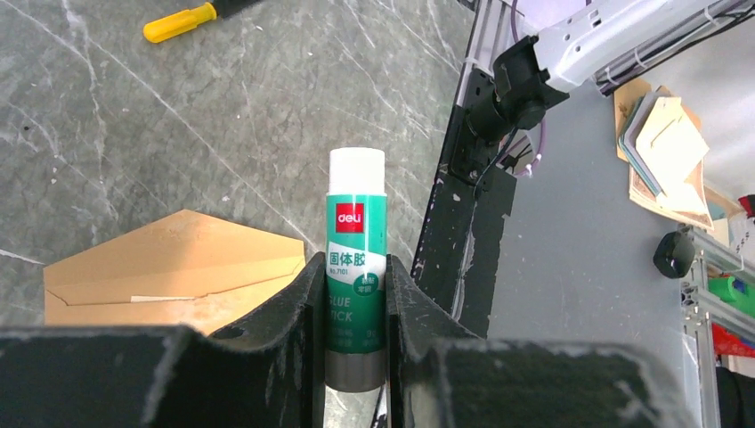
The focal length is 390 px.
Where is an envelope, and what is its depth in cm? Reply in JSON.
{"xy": [192, 269], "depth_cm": 36.4}
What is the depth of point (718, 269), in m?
0.730
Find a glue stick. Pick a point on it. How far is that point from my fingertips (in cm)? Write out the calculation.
Where the fingertips would meet: pixel (360, 261), depth ~ 14.9 cm
Glue stick: pixel (354, 269), depth ~ 11.3 cm
Forward = object depth - fingertip depth = 11.3 - 14.9 = -3.6 cm
Right of the fingertips ~ 0.0 cm
Down from the fingertips ~ -0.2 cm
Distance = sqrt(forward**2 + right**2 + down**2) = sqrt((-3.6)**2 + 0.0**2 + (-0.2)**2) = 3.6 cm
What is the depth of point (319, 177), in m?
0.449
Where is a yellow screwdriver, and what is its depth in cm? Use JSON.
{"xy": [171, 26], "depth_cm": 41.3}
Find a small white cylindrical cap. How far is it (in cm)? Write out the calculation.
Location: (357, 162)
Opposite edges: (330, 170), (384, 171)
Span in pixels = sqrt((384 - 330)**2 + (171 - 170)**2) = 54 px
True span ~ 1.7 cm
Depth = focal length * true span / span in pixels = 390 * 1.7 / 54 = 12.3 cm
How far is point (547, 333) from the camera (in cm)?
51.8
